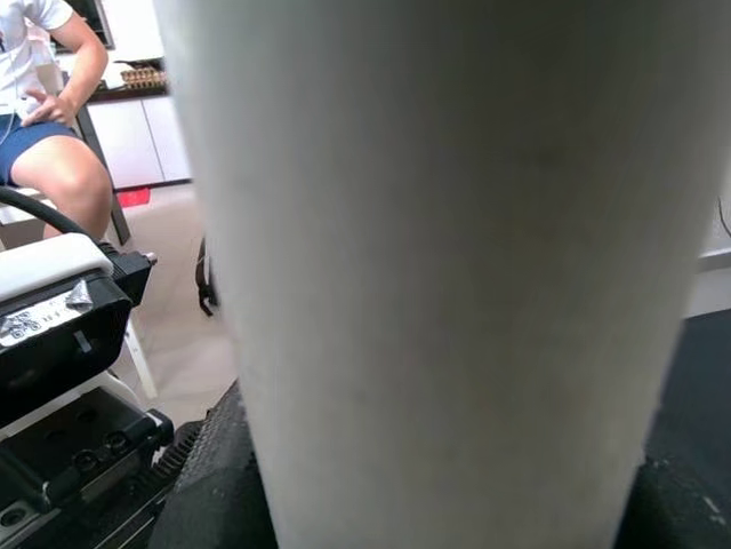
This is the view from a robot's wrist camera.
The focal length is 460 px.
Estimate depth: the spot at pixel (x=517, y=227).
approx. 43 mm

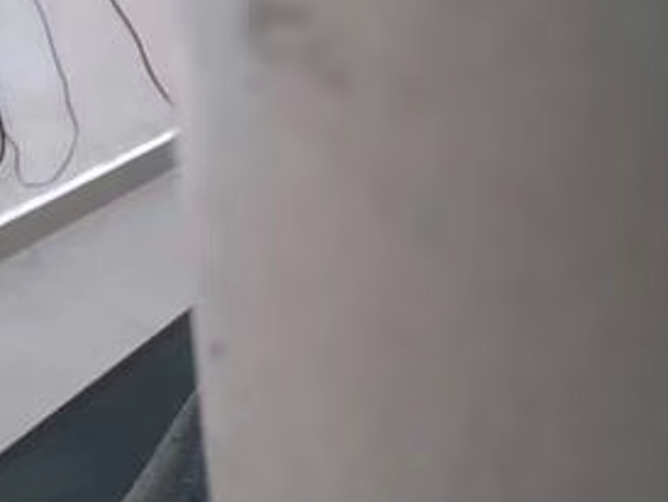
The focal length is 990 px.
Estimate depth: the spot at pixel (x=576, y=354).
approx. 48 mm

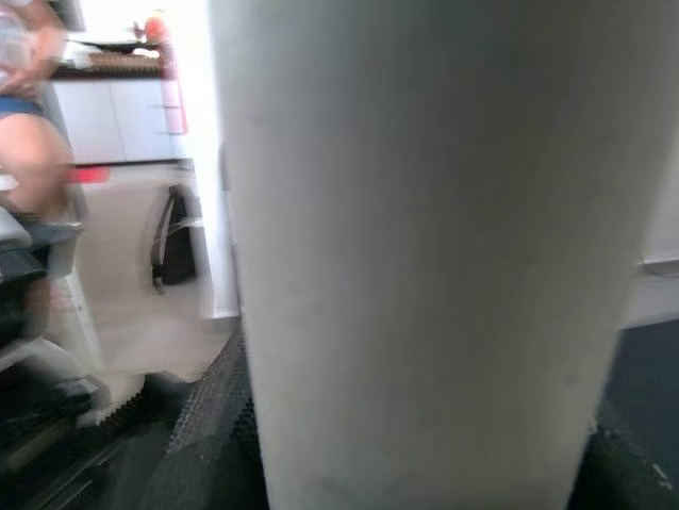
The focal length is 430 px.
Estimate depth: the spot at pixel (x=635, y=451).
approx. 64 mm

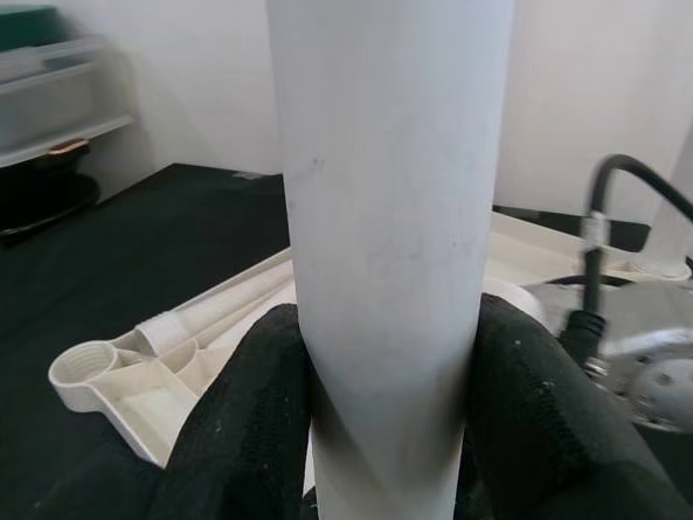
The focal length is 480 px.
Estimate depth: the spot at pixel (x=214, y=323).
approx. 462 mm

